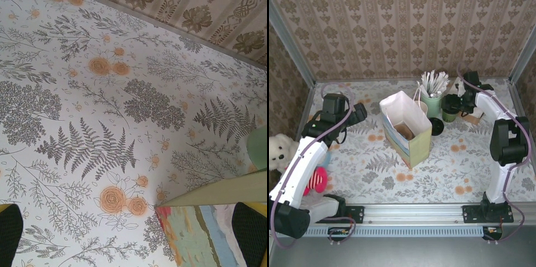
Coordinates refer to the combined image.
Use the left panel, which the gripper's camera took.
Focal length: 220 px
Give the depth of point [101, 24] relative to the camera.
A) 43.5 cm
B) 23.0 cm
A)

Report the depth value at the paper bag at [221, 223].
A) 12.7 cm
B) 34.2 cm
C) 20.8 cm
C)

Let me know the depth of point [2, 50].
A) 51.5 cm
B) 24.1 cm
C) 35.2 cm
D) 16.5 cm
C)

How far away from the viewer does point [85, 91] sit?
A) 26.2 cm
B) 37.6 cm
B)

